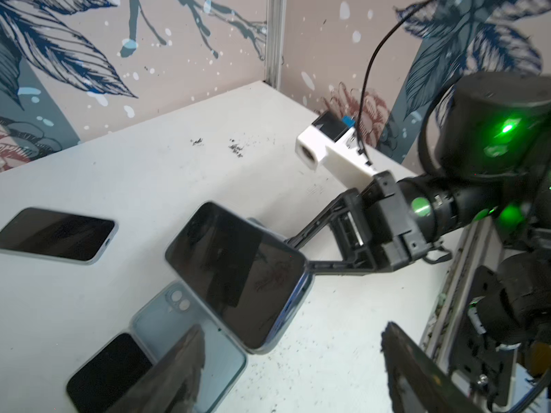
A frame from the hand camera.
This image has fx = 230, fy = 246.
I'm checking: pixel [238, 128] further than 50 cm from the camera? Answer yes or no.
yes
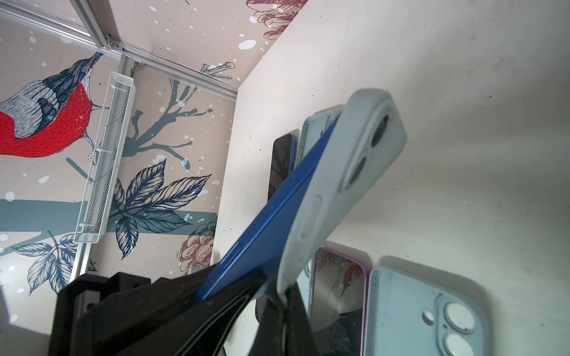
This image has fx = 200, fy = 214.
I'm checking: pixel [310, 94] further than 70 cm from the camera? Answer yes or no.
no
